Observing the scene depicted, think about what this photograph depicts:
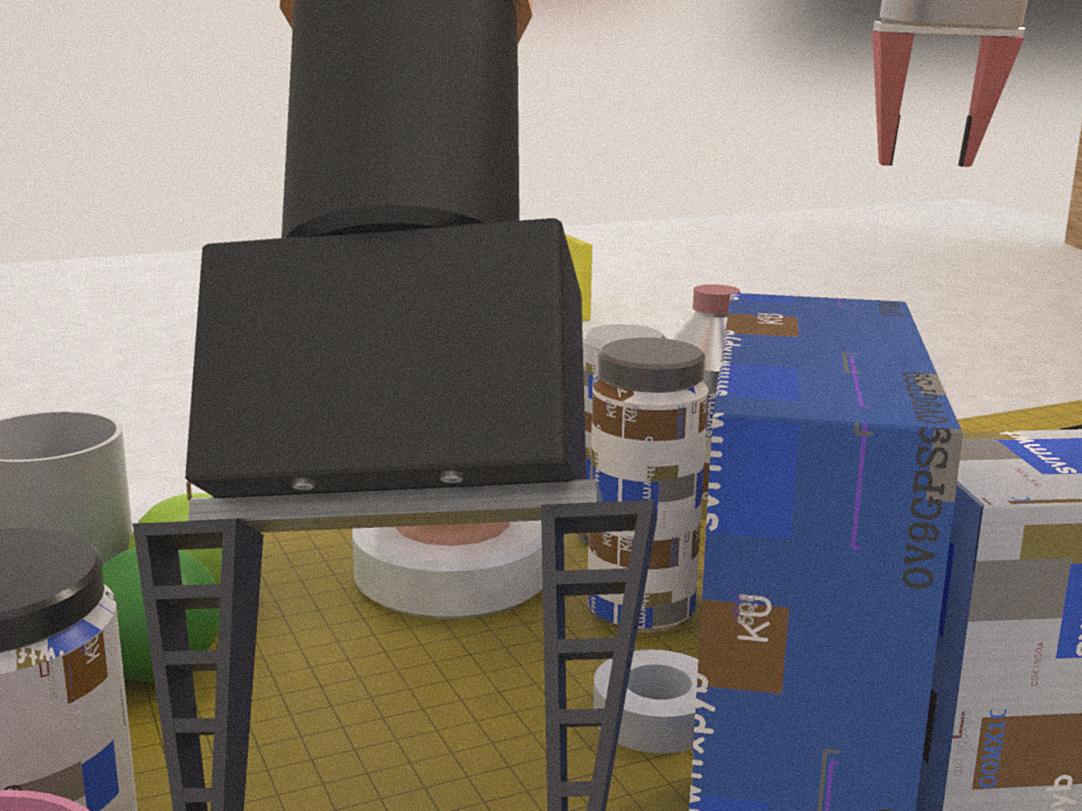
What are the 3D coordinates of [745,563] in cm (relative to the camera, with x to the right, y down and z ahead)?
(5.8, 4.5, 35.2)

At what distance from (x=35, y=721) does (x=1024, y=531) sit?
0.340 meters

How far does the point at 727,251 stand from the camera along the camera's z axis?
5.104 metres

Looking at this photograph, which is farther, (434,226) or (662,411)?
(662,411)

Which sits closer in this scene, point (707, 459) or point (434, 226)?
point (434, 226)

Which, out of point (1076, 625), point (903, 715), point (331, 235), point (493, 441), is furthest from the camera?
point (1076, 625)

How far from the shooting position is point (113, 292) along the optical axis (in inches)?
168.39

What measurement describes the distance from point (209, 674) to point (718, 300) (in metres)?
0.383

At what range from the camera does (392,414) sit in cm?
27.6

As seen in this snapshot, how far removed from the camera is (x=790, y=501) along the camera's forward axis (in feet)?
1.130

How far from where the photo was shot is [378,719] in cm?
58.9

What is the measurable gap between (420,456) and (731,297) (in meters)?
0.231

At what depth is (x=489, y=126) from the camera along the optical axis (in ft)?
0.995

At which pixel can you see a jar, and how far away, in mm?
(651,465), 636 mm

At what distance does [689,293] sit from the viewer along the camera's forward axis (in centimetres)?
437.8

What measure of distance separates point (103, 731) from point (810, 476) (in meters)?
0.279

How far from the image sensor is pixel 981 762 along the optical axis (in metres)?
0.432

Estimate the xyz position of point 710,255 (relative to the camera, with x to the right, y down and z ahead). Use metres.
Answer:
(0.683, -0.607, 5.028)
